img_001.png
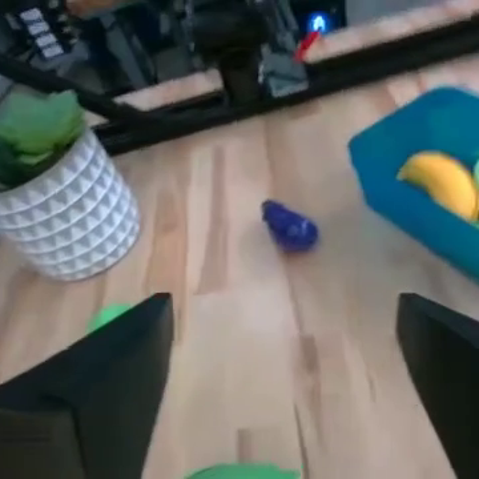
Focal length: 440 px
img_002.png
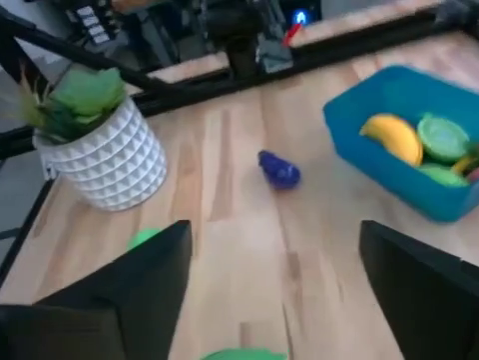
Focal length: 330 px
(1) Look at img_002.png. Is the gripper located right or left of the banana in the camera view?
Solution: Left
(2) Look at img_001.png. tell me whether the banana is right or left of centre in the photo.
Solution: Right
